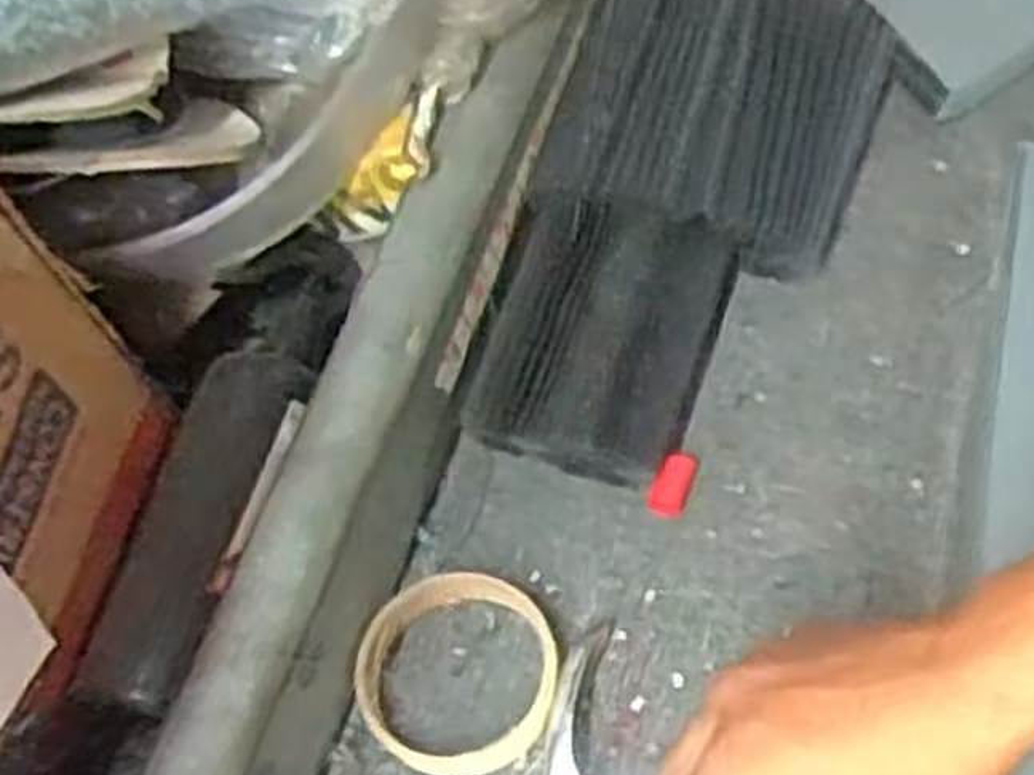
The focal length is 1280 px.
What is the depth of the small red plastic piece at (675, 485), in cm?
59.1
